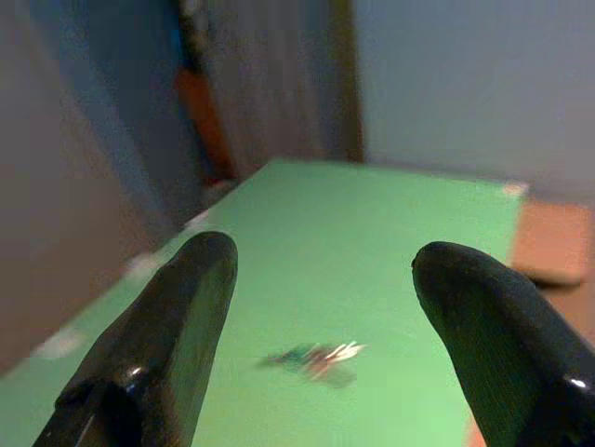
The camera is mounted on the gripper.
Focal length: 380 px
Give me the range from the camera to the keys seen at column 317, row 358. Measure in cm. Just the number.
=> 35.7
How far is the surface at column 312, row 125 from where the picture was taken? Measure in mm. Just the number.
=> 865
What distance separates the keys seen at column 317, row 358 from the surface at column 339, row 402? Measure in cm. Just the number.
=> 4.8
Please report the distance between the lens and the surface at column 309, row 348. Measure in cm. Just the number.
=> 36.7
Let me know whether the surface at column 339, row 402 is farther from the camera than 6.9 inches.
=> Yes
